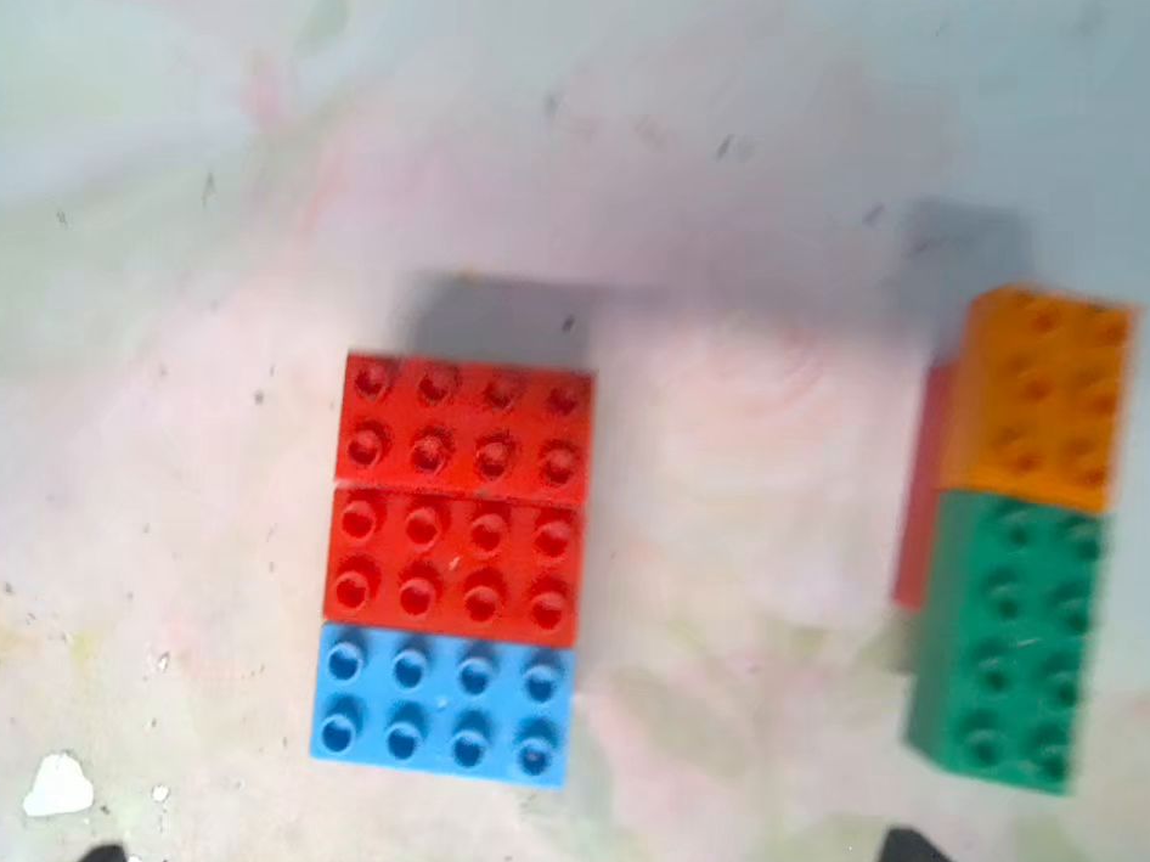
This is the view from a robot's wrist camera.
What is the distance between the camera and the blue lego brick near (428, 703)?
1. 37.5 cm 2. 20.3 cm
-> 2.
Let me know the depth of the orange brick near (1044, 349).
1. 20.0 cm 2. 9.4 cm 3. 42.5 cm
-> 1.
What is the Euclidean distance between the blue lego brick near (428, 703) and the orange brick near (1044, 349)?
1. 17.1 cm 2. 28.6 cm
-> 1.
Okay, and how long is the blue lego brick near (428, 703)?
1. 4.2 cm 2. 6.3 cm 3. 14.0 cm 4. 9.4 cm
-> 2.
